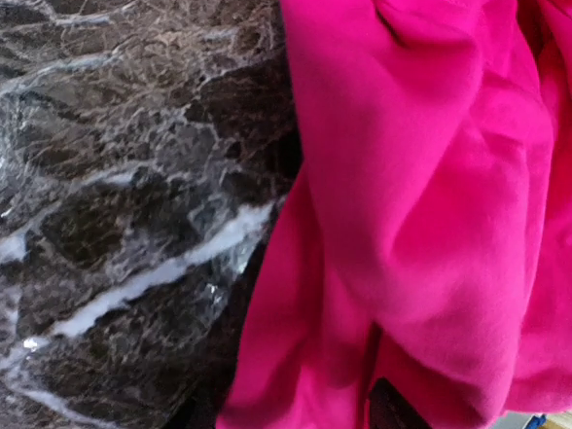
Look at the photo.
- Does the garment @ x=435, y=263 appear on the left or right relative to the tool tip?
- Right
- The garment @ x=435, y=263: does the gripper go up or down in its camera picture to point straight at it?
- Up
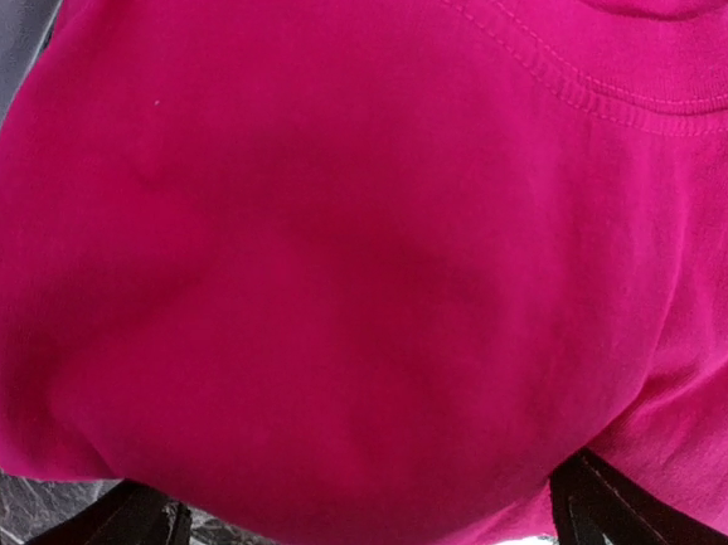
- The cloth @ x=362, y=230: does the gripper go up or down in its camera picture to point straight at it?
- Up
